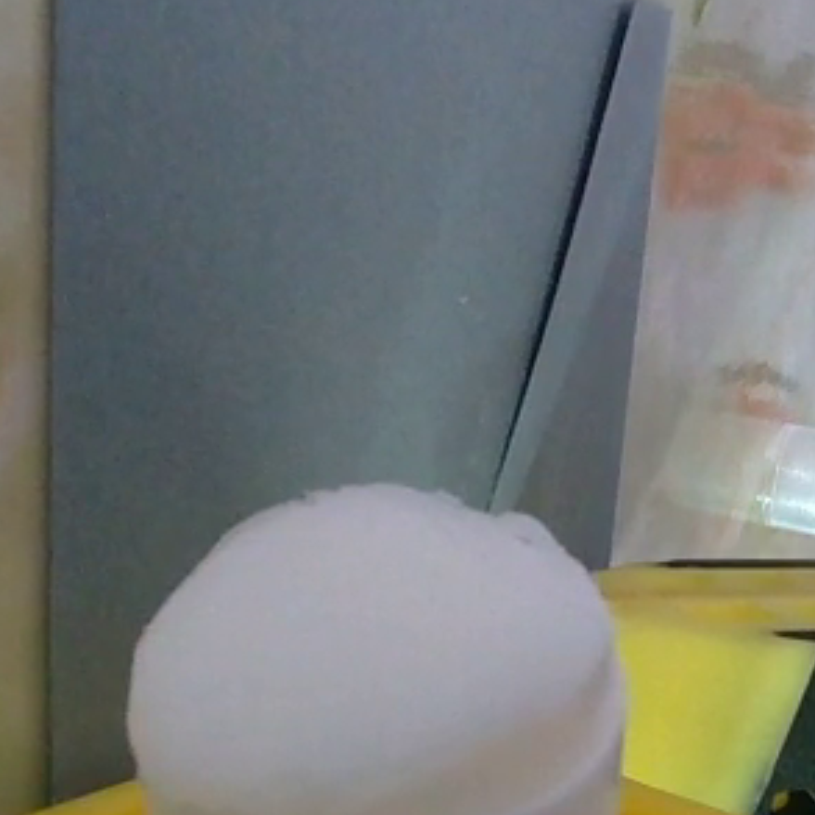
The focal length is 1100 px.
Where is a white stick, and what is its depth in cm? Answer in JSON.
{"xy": [376, 688], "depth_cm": 4.9}
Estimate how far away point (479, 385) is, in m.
0.13
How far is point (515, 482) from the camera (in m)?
0.14
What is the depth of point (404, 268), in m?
0.11
